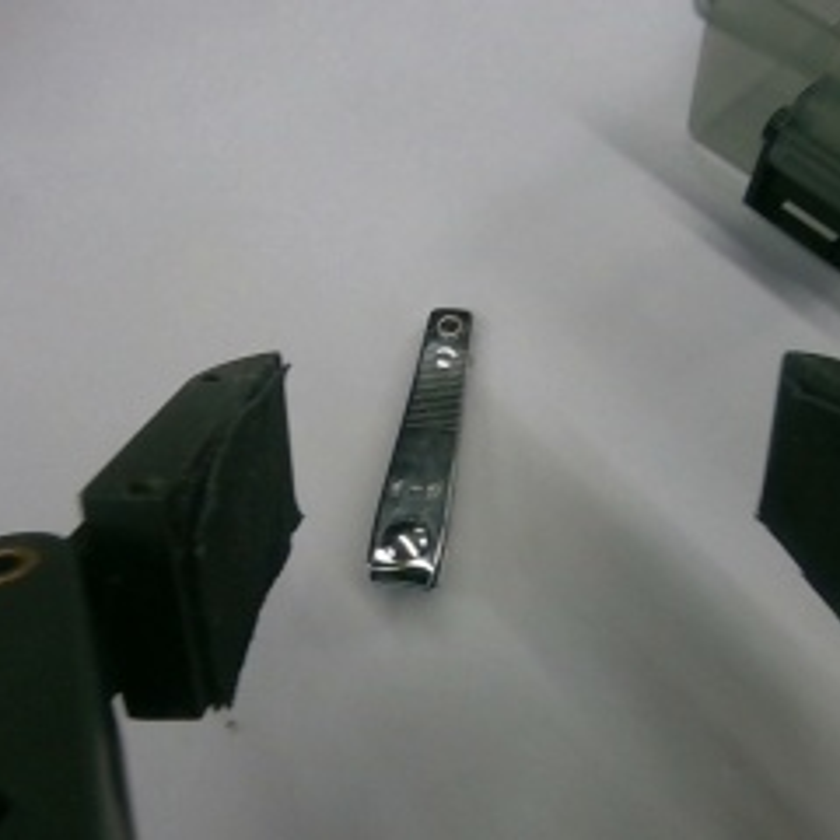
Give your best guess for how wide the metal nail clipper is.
Just about 1.2 centimetres.
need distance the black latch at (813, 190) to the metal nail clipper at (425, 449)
~8.5 centimetres
